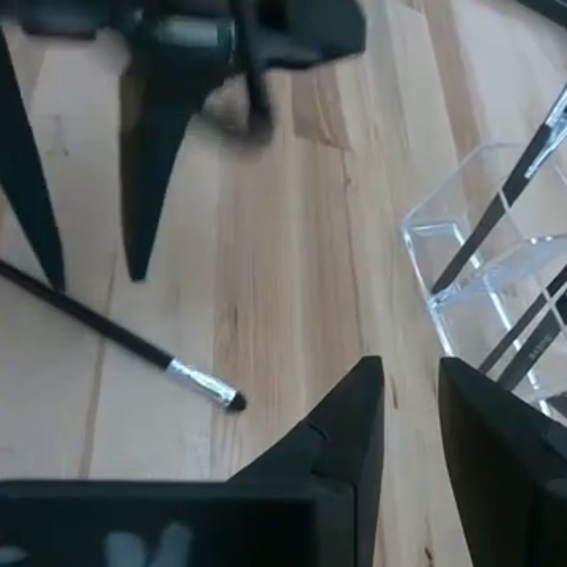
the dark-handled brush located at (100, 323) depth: 0.201 m
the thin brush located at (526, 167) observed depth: 0.324 m
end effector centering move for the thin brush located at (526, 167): Right: 0.093 m, then up: 0.012 m
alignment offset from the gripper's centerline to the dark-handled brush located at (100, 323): Left: 0.114 m, then down: 0.029 m
